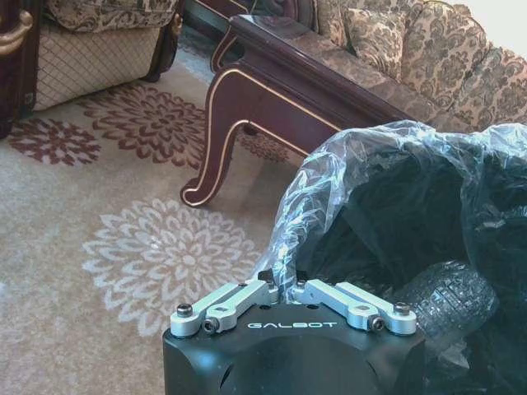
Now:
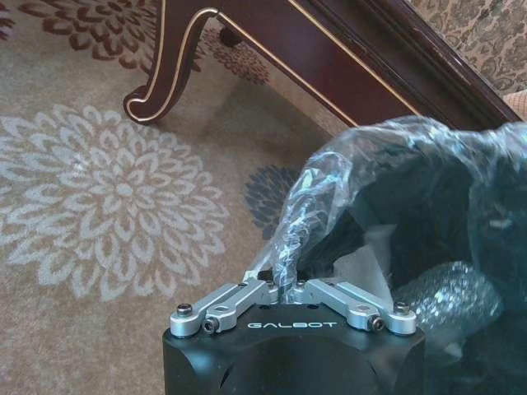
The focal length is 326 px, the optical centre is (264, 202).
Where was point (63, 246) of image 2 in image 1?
[152, 306]
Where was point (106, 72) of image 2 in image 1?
[164, 171]
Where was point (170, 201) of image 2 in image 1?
[223, 266]
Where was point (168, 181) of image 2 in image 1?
[220, 250]
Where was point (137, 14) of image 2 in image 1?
[179, 123]
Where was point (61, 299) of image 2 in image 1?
[156, 347]
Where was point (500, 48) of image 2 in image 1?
[490, 99]
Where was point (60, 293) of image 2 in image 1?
[154, 342]
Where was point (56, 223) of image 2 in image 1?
[145, 289]
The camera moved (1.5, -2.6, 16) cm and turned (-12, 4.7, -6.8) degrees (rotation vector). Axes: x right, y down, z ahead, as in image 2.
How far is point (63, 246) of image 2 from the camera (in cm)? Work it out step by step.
Match in image 1: (152, 306)
Lens distortion: small
Without the rotation = (152, 306) rotated by (12, -4.7, 6.8) degrees = (119, 222)
Disparity in x = 119 - 63 = 56 px
Pixels from centre = 119 - 264 = -145 px
Depth = (focal length × move right - pixels from centre × move ahead) / disparity = (326 × 1.5 - (-145) × 16) / 56 = (489 - (-2320)) / 56 = 2809 / 56 = 50.2 cm
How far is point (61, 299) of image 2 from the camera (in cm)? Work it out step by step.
Match in image 1: (156, 347)
Lens distortion: small
Without the rotation = (156, 347) rotated by (12, -4.7, 6.8) degrees = (121, 260)
Disparity in x = 121 - 61 = 60 px
Pixels from centre = 121 - 264 = -143 px
Depth = (focal length × move right - pixels from centre × move ahead) / disparity = (326 × 1.5 - (-143) × 16) / 60 = (489 - (-2288)) / 60 = 2777 / 60 = 46.3 cm
